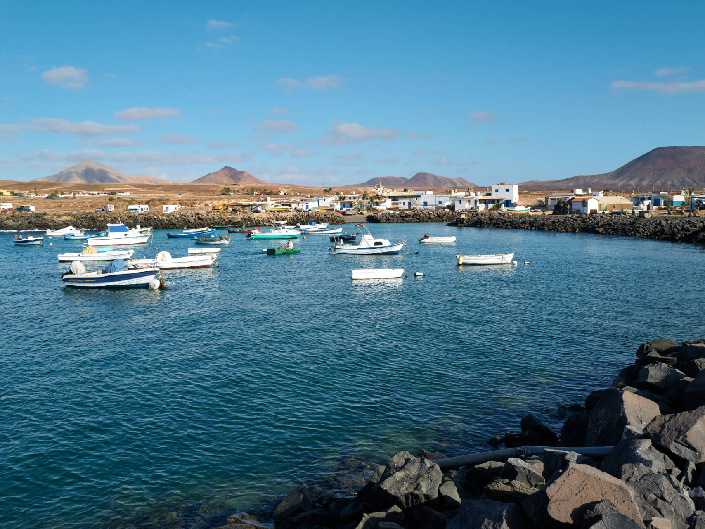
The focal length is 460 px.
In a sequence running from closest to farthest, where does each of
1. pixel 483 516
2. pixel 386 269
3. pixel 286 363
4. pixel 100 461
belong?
1. pixel 483 516
2. pixel 100 461
3. pixel 286 363
4. pixel 386 269

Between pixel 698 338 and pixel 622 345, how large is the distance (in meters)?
4.11

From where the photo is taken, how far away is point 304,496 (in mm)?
11268

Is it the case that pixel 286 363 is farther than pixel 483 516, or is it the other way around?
pixel 286 363

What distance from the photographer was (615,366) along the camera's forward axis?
21.0 m

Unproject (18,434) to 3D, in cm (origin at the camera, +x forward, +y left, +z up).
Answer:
(1651, 1163, -592)

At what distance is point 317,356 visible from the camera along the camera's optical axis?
23695mm

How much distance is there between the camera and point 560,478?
7827mm

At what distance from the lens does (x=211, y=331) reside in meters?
28.8

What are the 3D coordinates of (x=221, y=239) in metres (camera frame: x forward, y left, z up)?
(80.14, 22.40, 4.21)

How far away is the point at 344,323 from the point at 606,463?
21490 mm

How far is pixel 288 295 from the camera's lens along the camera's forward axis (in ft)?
131

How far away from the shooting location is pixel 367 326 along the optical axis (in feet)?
96.7

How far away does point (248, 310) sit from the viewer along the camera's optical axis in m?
34.4

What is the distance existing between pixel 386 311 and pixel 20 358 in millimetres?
21754

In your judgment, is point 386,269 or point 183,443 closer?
point 183,443

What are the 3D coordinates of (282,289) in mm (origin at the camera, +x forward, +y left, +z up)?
(42563, 6405, -2276)

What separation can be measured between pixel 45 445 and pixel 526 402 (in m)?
17.0

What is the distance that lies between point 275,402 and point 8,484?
8.41 m

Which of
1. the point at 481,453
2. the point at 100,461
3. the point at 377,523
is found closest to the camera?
the point at 377,523

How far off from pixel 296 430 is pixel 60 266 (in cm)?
5387

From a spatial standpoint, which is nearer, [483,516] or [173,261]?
[483,516]

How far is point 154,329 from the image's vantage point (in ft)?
97.8
